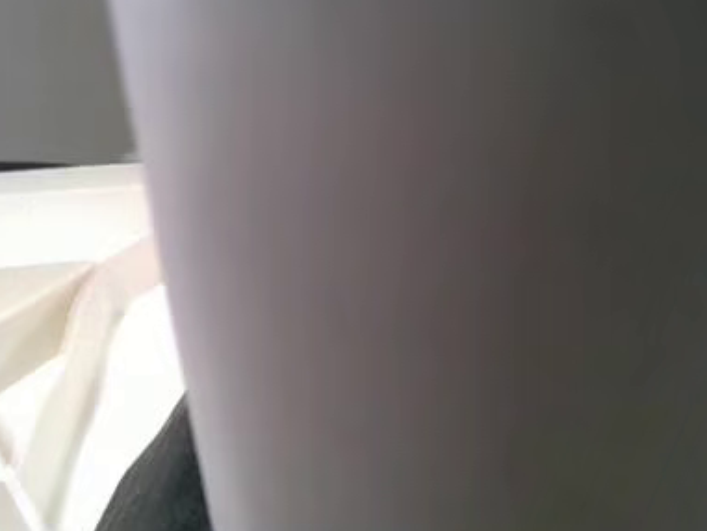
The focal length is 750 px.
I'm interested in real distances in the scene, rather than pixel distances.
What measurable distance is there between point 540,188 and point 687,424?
0.02 m

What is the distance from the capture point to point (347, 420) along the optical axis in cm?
5.6

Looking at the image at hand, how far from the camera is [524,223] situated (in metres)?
0.05

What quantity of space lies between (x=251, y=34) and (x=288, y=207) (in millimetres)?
12

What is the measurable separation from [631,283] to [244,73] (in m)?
0.03

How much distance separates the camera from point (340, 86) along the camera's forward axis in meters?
0.05

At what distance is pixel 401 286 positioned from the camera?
0.166 feet

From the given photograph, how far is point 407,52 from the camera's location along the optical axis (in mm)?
45

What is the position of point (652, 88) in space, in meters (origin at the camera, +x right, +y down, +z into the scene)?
(0.017, -0.010, 0.042)

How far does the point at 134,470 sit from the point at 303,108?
43mm

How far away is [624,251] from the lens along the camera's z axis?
0.05 metres

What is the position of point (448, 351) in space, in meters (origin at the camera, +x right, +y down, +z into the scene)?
(0.007, 0.006, 0.051)

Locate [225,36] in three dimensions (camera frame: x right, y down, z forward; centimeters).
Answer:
(-0.9, -1.6, 5.1)

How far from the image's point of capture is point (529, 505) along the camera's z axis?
5.4 centimetres

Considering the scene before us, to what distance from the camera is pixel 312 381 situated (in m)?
0.06

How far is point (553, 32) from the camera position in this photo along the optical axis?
0.04 m
